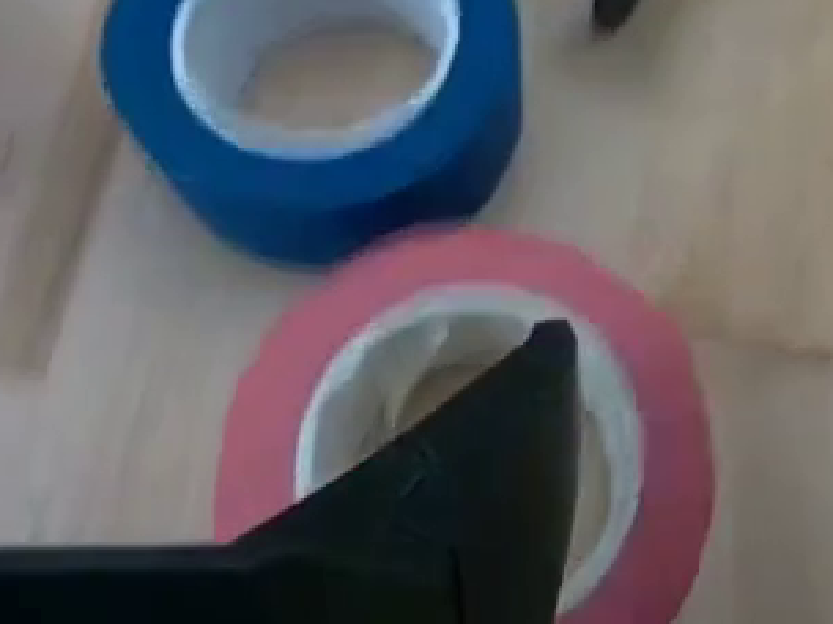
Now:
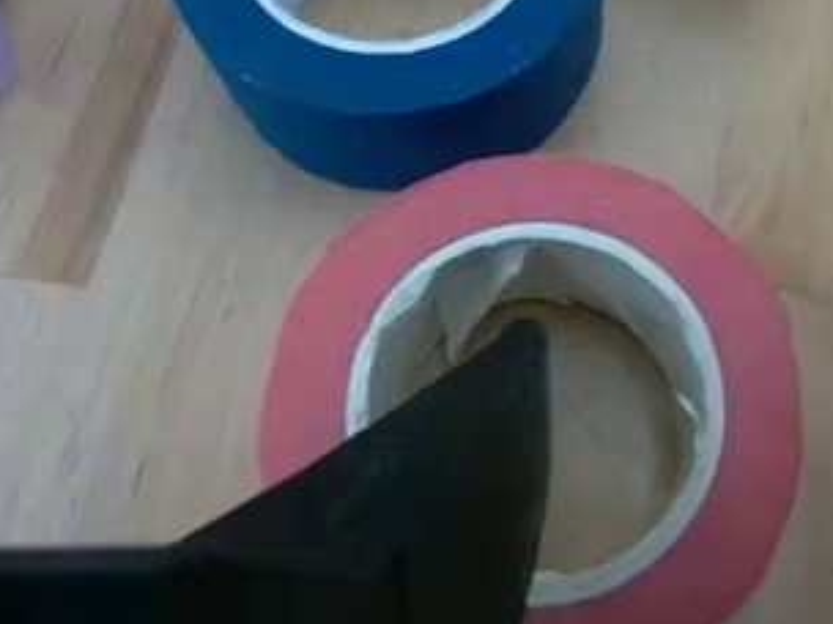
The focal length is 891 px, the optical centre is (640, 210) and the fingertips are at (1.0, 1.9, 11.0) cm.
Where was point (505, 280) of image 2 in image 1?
[434, 350]
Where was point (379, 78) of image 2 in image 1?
[313, 171]
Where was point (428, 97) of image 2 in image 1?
[359, 184]
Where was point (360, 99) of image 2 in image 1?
[296, 191]
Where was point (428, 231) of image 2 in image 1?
[365, 307]
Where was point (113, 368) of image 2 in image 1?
[73, 454]
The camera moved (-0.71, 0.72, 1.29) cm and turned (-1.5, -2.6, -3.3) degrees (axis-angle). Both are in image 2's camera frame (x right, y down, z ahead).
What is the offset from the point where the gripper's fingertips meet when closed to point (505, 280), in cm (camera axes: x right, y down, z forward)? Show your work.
Match in image 1: (434, 350)
Lens distortion: small
Without the rotation = (434, 350) rotated by (1.5, 2.6, 3.3) degrees = (470, 314)
Parallax in x = 470 - 505 = -35 px
Pixels from centre = 470 - 640 = -170 px
Depth = (focal length * move right - pixels from centre * move ahead) / parallax = (891 * (-0.71) - (-170) * 1.29) / (-35) = (-632.61 - (-219.3)) / (-35) = -413.31 / (-35) = 11.8 cm
Right of the camera = (x - centre x) * depth / focal length = (505 - 640) * 11.8 / 891 = -1.8 cm
Down from the camera = (y - centre y) * depth / focal length = (280 - 210) * 11.8 / 891 = 0.9 cm
From the fingertips = (right, down, depth) - fingertips = (-1.8, 0.9, 11.8) - (1.0, 1.9, 11.0) = (-2.8, -1.0, 0.8) cm
Would closing now pinch that exact spot? maybe
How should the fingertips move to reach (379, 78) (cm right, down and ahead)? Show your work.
Match in image 1: (313, 171)
Lens distortion: small
Without the rotation = (313, 171) rotated by (1.5, 2.6, 3.3) degrees = (361, 131)
Parallax in y = 131 - 78 = 53 px
Pixels from centre = 131 - 210 = -79 px
Depth = (focal length * move down - pixels from centre * move ahead) / parallax = (891 * 0.72 - (-79) * 1.29) / 53 = (641.52 - (-101.91)) / 53 = 743.43 / 53 = 14.0 cm
Right of the camera = (x - centre x) * depth / focal length = (379 - 640) * 14.0 / 891 = -4.1 cm
Down from the camera = (y - centre y) * depth / focal length = (78 - 210) * 14.0 / 891 = -2.1 cm
From the fingertips = (right, down, depth) - fingertips = (-4.1, -2.1, 14.0) - (1.0, 1.9, 11.0) = (-5.1, -4.0, 3.0) cm
Would closing now pinch that exact spot? no
